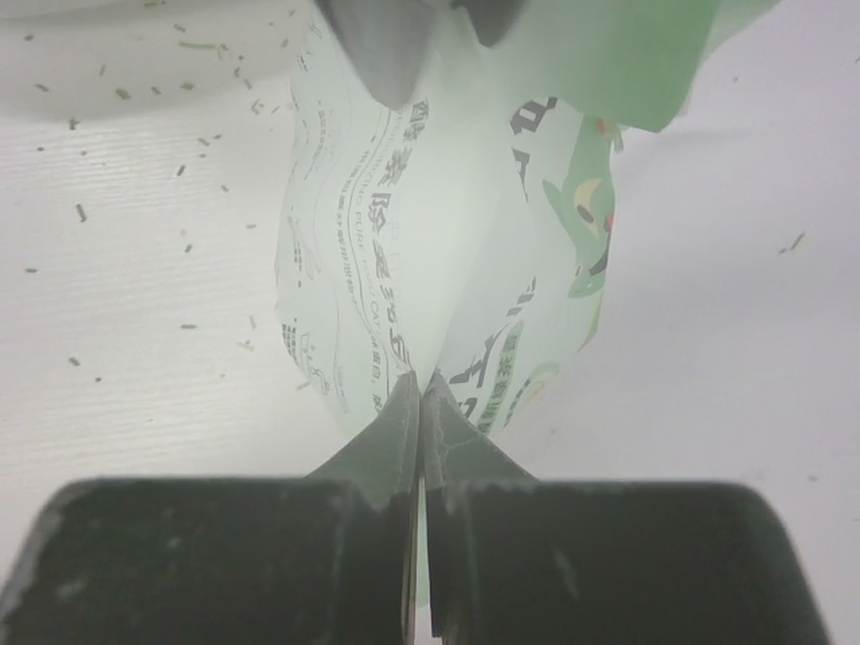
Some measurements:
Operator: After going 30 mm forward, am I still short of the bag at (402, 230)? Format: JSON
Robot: {"value": false}
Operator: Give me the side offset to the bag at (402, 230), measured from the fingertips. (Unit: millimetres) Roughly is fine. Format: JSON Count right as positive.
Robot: {"right_mm": -5}
